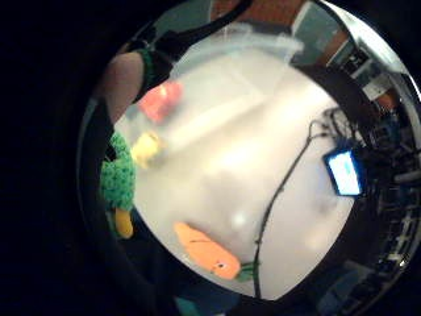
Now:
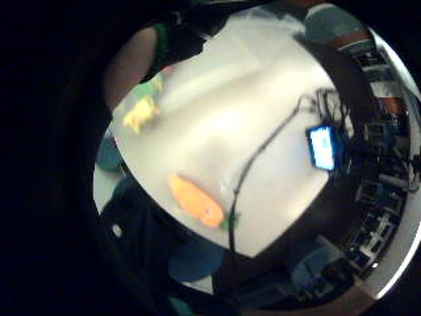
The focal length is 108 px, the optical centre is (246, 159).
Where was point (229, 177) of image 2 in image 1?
[247, 223]
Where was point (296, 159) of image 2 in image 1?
[318, 192]
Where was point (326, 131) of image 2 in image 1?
[347, 155]
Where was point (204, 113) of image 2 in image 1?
[213, 153]
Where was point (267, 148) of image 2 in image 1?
[286, 185]
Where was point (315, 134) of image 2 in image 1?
[334, 161]
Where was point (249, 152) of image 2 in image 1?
[267, 193]
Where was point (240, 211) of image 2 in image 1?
[261, 257]
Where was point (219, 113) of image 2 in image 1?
[229, 153]
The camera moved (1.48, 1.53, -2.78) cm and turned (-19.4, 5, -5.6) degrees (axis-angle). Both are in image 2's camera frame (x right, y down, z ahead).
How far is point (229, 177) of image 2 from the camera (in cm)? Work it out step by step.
Match in image 1: (247, 223)
Lens distortion: too large to triangulate
Estimated depth ≈ 26.8 cm
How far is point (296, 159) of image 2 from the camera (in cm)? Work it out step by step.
Match in image 1: (318, 192)
Lens distortion: too large to triangulate
Estimated depth ≈ 29.1 cm
